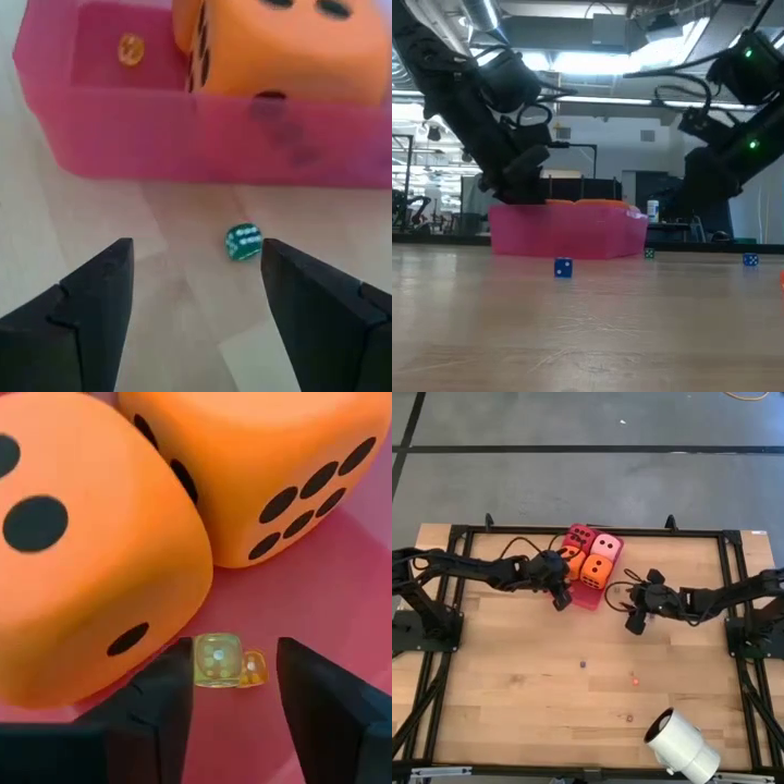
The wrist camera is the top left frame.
Robot self-check: advance 1 in in gripper direction; still short of the green die at [244, 242]? Yes or no?
yes
With a tolerance of 0.8 in, is the gripper pointed at the green die at [244, 242]? Yes or no?
no
